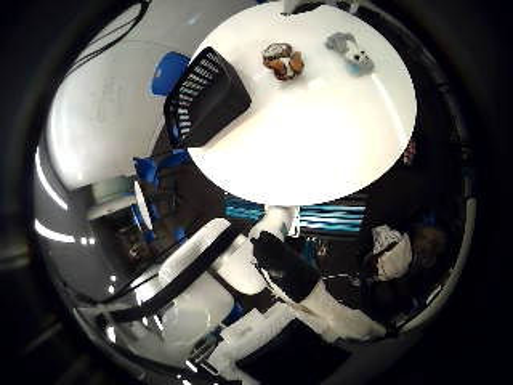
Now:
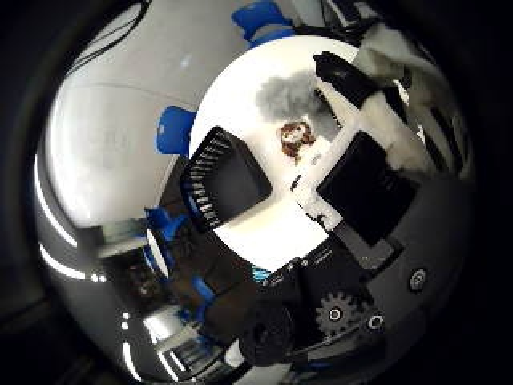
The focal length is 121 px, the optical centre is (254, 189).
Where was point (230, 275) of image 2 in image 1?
hidden
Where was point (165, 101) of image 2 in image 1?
[166, 52]
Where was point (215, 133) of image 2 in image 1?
[206, 54]
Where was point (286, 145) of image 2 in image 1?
[267, 59]
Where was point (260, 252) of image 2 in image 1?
[232, 173]
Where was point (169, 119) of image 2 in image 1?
[166, 64]
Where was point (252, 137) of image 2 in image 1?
[240, 59]
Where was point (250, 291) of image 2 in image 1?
hidden
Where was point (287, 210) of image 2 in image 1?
[264, 122]
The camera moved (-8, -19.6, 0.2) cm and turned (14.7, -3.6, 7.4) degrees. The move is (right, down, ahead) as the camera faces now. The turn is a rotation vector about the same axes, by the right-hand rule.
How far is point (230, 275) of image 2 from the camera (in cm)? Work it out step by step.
Same point in image 1: hidden, so can't triangulate
Depth ≈ 181.8 cm
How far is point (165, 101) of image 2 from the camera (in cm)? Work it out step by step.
Same point in image 1: (166, 52)
Lens distortion: too large to triangulate
Depth ≈ 117.7 cm
